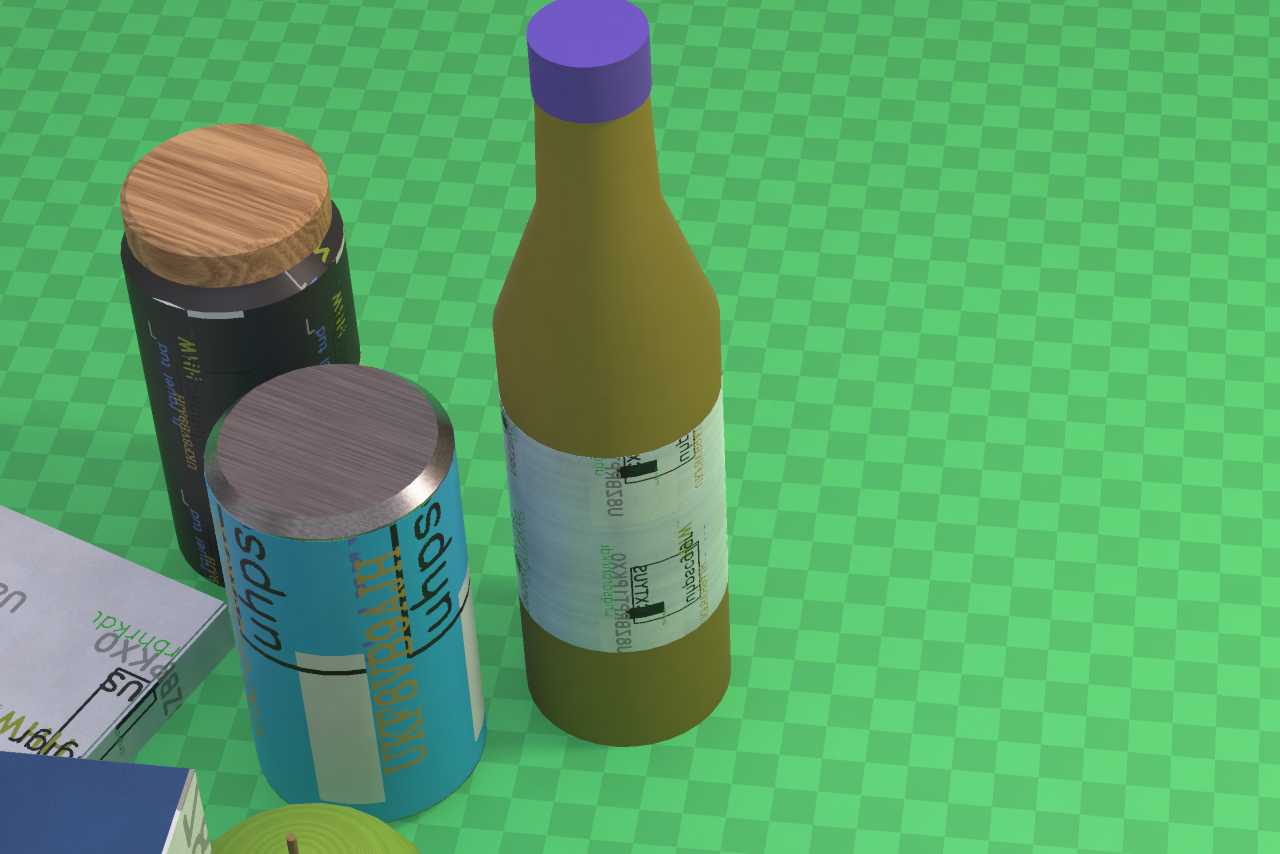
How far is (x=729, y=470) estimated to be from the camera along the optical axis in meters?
1.00

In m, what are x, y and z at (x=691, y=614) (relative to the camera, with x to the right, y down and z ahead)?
(0.014, 0.052, 0.892)

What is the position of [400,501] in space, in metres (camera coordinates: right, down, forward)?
(-0.061, 0.019, 0.824)

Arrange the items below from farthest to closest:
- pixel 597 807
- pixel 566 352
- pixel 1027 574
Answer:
1. pixel 1027 574
2. pixel 597 807
3. pixel 566 352

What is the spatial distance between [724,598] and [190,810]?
23.7cm

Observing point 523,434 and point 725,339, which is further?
point 725,339

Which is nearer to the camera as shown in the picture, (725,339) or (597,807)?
(597,807)

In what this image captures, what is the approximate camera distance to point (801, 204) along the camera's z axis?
1.09 meters

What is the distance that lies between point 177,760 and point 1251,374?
360 millimetres

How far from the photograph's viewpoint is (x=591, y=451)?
2.753ft

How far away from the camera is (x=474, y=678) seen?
89.3cm

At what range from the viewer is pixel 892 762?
2.989 feet

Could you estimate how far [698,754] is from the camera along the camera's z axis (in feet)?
3.01

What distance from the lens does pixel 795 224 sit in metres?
1.08

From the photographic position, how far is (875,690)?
93.1 cm

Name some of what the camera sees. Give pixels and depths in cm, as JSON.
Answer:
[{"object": "can", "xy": [349, 588], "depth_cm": 83.2}]

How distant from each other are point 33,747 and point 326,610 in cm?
11.9

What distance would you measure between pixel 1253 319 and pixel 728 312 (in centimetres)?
17.0
